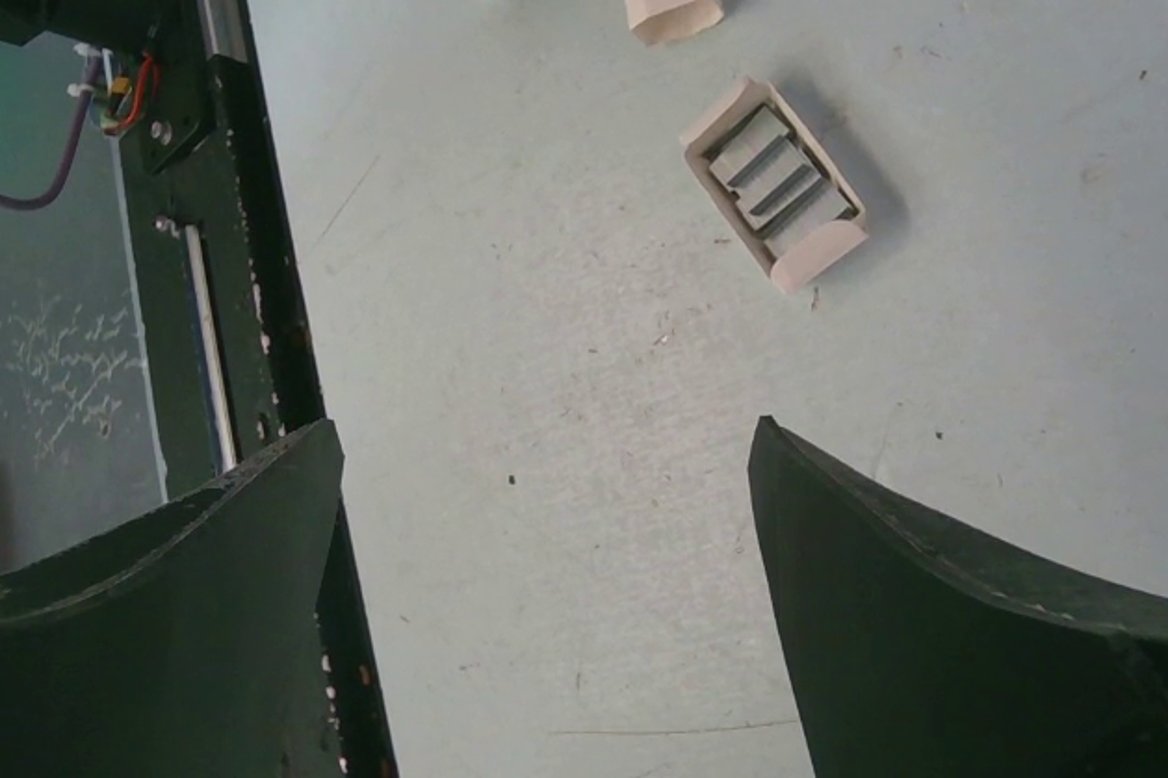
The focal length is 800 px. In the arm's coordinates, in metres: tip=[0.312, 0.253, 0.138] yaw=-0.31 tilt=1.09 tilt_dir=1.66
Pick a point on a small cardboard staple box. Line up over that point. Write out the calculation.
Small cardboard staple box: pixel (791, 266)
Where the gripper would land: (787, 425)
Error right in the image ≈ 0.008 m
Error up in the image ≈ 0.047 m
Image right, in the arm's axes = (cos(yaw), sin(yaw)) = (cos(-0.31), sin(-0.31)) = (0.952, -0.305)
Image up, in the arm's axes = (-sin(yaw), cos(yaw)) = (0.305, 0.952)
Move = error right × image right + error up × image up = 0.008 × (0.952, -0.305) + 0.047 × (0.305, 0.952) = (0.022, 0.042) m
Goal = tip + move = (0.312, 0.253) + (0.022, 0.042) = (0.334, 0.295) m
Distance to move = √(0.022² + 0.042²) = 0.047 m
Lined up before moving (within 0.02 m)? 0.047 ≥ 0.02, so no
